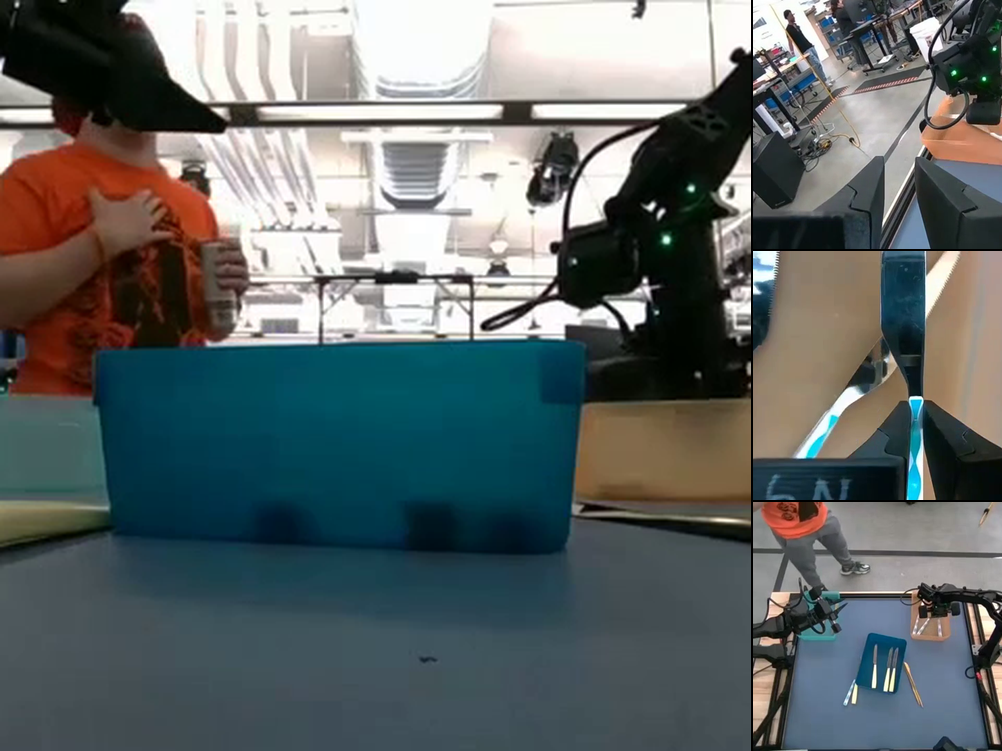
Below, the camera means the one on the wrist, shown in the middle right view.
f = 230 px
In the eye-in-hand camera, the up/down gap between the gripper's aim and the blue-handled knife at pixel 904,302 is 5.0 cm up.
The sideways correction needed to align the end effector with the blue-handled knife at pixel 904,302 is 0.8 cm left.
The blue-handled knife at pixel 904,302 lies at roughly 9.4 cm from the camera.
